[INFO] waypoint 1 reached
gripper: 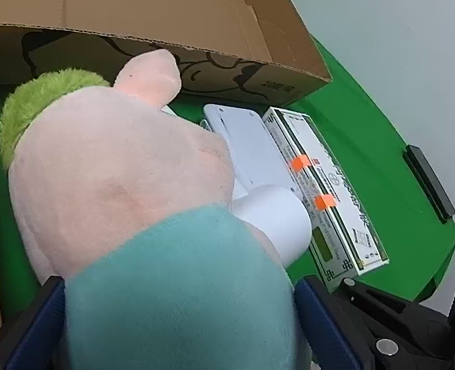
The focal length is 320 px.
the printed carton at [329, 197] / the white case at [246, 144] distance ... 8.9 cm.
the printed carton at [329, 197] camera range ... 28.1 cm.
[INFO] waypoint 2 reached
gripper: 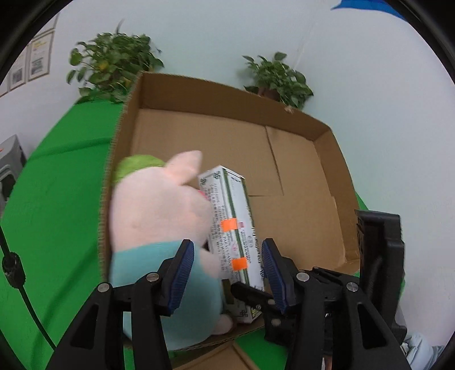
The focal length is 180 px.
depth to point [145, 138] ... 21.9 cm.
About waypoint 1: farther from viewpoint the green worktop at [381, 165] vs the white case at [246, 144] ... The green worktop.
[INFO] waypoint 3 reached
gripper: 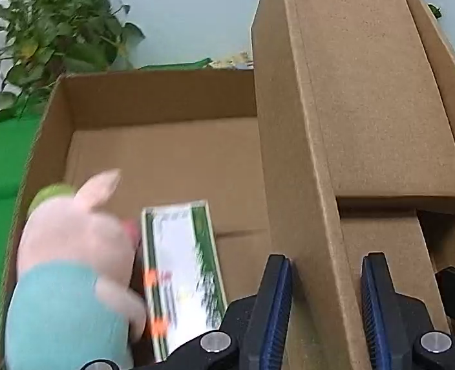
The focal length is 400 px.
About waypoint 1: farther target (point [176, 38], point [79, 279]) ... Point [176, 38].
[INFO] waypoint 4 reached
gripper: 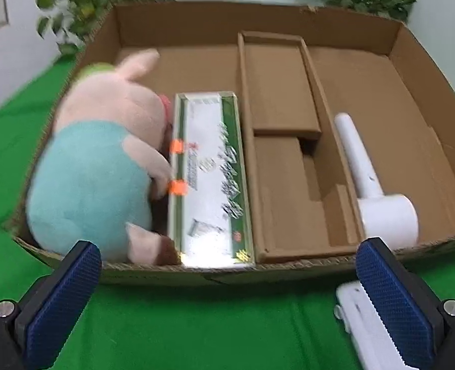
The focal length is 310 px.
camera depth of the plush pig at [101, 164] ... 17.3 cm.
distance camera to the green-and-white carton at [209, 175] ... 24.0 cm.
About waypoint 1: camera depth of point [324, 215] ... 27.4 cm.
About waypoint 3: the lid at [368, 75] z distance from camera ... 17.2 cm.
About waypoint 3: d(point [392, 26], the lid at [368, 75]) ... 4.3 cm.
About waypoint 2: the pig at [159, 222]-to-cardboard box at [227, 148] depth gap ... 16.7 cm.
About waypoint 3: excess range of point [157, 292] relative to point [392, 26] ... 11.4 cm.
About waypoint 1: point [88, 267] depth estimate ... 9.7 cm.
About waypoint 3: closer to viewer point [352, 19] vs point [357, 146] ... Point [357, 146].
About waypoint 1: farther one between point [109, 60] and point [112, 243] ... Point [109, 60].
